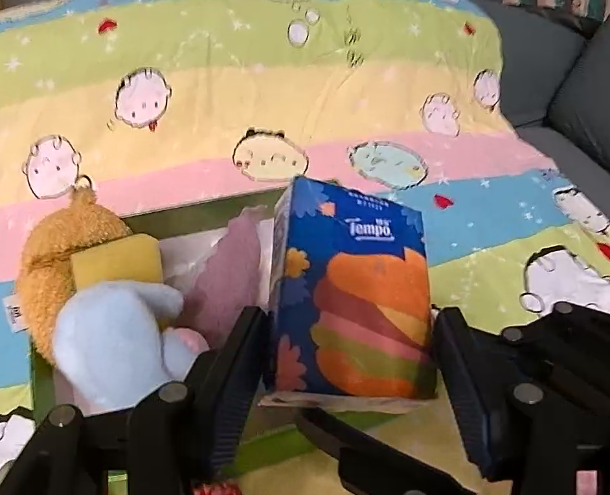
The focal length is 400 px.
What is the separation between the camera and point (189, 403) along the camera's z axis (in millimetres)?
78

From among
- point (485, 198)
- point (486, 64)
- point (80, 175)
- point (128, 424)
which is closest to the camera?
point (128, 424)

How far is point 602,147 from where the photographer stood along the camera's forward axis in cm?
62.2

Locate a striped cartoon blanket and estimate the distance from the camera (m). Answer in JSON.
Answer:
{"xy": [201, 103], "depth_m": 0.463}

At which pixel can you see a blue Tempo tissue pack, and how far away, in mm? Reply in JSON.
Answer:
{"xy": [353, 292], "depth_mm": 113}

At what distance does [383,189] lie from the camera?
460mm

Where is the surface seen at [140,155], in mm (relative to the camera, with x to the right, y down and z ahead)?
(-204, -107, 447)

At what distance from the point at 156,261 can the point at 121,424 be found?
0.20 m

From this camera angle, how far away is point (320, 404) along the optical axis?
11.0 cm

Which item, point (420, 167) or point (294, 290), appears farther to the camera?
point (420, 167)

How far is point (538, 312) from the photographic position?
1.141 ft

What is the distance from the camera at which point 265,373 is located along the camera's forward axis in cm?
10.7

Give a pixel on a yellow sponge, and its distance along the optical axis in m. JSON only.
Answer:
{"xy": [118, 268], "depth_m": 0.243}

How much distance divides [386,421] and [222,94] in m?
0.41

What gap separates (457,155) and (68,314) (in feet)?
1.75

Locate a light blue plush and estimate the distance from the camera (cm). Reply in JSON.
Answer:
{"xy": [118, 349], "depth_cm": 17.2}

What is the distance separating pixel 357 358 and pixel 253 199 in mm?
247

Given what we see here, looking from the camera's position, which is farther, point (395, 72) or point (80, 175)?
point (395, 72)

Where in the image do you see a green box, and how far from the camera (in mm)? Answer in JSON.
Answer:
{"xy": [285, 442], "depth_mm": 212}

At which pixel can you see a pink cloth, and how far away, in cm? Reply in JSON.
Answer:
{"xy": [230, 272], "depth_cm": 29.1}

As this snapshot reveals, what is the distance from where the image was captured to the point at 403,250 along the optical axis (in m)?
0.13

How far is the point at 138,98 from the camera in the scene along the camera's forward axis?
0.43m

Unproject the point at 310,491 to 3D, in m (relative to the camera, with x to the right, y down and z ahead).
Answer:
(-0.002, 0.167, 0.235)
